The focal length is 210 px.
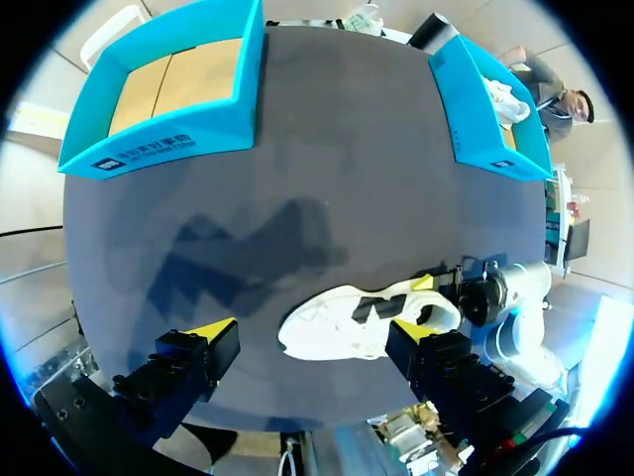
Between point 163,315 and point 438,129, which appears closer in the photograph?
point 163,315

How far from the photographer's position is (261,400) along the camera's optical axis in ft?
1.15

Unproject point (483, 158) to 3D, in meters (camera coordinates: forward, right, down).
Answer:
(0.293, 0.339, -0.170)

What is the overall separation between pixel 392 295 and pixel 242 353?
29.2 cm

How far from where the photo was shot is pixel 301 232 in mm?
328

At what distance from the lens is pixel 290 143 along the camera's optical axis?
1.015 ft

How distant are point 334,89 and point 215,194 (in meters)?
0.28

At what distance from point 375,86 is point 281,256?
1.218 ft

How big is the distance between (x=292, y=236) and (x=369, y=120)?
0.25 m

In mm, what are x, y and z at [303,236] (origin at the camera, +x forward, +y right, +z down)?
(329, -18, -10)

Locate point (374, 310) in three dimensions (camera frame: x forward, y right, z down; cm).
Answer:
(28.9, 8.8, 10.0)

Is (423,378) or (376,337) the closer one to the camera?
(423,378)

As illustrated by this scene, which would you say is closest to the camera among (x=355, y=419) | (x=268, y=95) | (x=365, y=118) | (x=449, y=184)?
(x=268, y=95)

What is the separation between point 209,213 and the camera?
30.4cm

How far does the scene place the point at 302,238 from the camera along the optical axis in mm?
329

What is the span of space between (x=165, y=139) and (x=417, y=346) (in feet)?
1.07

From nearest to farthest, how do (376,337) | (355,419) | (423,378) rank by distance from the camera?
(423,378), (376,337), (355,419)

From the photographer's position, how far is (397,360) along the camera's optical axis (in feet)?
0.29

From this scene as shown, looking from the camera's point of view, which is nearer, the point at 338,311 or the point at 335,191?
the point at 338,311

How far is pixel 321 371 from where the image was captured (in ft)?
1.18

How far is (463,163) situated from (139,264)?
0.70 meters

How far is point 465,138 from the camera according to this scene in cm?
30.9

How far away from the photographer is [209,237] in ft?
1.01
